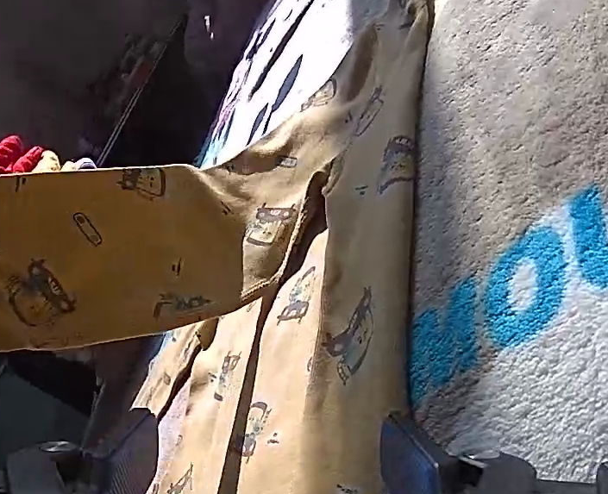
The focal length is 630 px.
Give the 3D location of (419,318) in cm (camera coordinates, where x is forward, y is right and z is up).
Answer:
(19.2, 3.5, -2.1)

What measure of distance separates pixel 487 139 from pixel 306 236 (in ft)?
0.43

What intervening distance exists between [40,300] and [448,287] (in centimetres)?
16.8

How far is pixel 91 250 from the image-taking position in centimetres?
26.5

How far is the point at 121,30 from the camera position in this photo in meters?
2.08

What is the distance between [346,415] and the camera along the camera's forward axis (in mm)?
200

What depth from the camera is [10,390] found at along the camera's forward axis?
1424 mm

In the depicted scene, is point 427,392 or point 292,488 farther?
point 292,488

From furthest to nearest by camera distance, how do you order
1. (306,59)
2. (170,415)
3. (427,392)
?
(306,59)
(170,415)
(427,392)

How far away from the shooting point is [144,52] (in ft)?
6.53

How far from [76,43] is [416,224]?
2.22 metres

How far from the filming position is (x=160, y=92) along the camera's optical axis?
1929mm

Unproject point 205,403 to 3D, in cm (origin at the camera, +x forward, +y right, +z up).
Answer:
(35.4, -5.5, -8.9)

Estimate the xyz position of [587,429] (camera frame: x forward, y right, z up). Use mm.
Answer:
(113, 56, -35)

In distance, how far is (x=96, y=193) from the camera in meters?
0.27

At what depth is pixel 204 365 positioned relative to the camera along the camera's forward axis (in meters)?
0.38

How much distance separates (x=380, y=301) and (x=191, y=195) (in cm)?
11.8

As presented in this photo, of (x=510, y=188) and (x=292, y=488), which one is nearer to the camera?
(x=510, y=188)

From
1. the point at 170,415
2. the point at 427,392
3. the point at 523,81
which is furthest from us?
the point at 170,415

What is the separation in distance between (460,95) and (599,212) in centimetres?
11.4

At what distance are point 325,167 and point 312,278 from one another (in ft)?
0.20

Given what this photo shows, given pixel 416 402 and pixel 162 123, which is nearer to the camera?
pixel 416 402

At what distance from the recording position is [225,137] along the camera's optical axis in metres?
0.94
